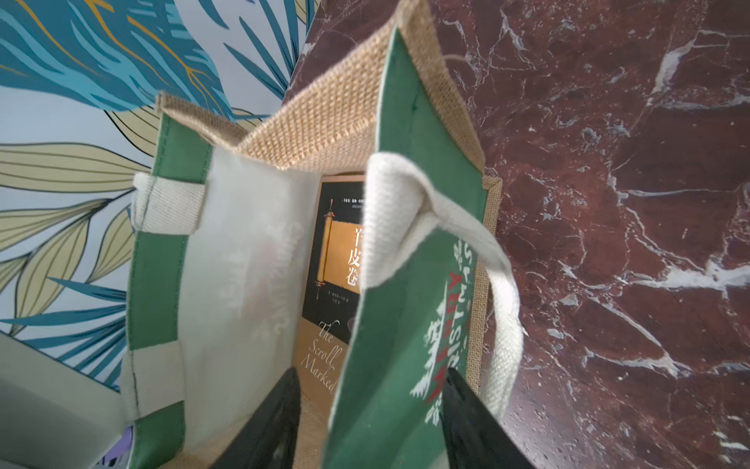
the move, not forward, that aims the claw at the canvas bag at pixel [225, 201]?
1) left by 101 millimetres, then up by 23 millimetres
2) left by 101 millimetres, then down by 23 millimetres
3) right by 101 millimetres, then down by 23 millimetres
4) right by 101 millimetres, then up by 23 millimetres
1) left by 101 millimetres, then up by 23 millimetres

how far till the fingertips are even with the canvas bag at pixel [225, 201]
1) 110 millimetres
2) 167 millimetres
1) 110 millimetres

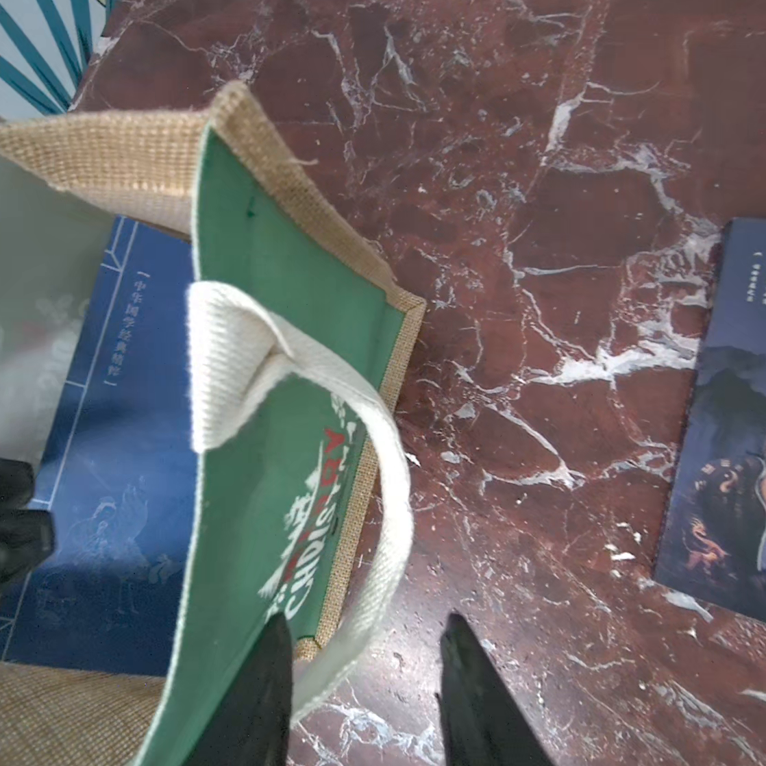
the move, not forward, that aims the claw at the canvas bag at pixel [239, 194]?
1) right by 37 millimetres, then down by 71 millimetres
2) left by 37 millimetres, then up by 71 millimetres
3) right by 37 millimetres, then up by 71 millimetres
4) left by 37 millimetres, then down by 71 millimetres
2) left by 37 millimetres, then up by 71 millimetres

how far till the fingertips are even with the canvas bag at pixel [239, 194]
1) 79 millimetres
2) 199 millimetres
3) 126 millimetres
1) 79 millimetres

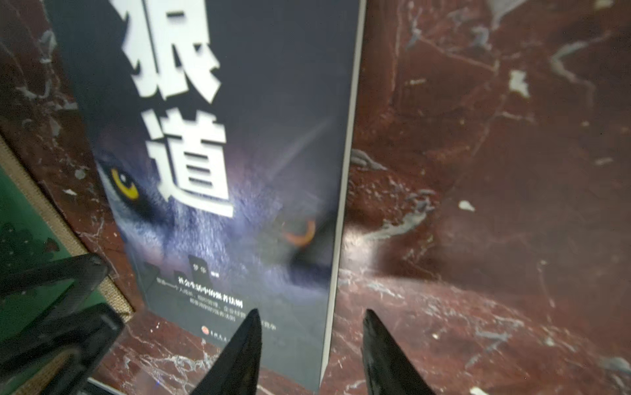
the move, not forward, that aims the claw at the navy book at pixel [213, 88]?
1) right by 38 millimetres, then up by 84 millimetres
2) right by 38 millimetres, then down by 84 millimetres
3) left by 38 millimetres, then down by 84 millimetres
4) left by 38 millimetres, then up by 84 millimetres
4) left by 38 millimetres, then up by 84 millimetres

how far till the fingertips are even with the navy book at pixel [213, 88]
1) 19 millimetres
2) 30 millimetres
2) 30 millimetres

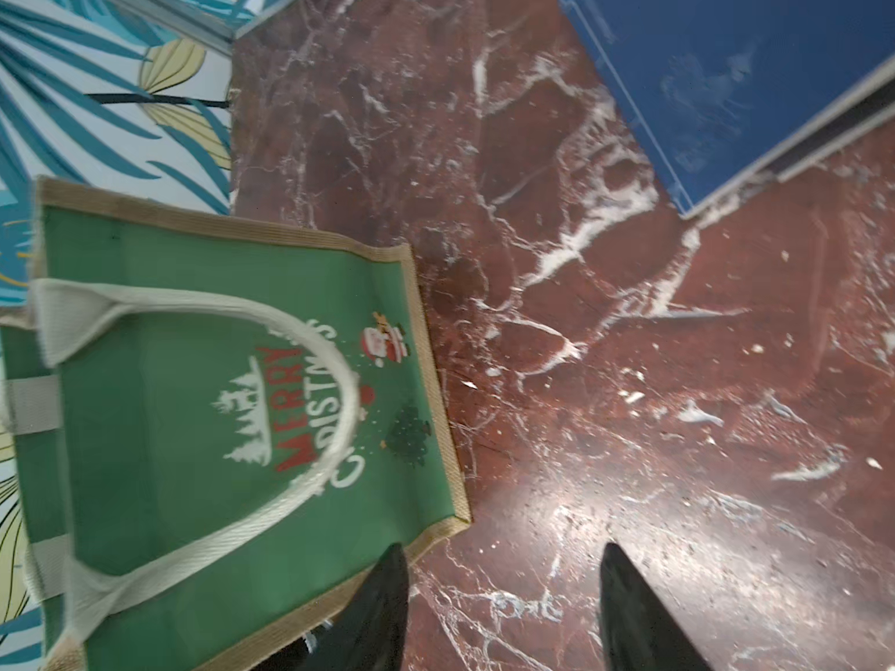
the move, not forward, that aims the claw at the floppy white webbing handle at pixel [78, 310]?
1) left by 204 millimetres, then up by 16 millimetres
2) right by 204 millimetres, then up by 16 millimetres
1) left by 204 millimetres, then up by 16 millimetres

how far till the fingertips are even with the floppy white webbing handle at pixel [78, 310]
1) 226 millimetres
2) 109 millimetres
2) 109 millimetres

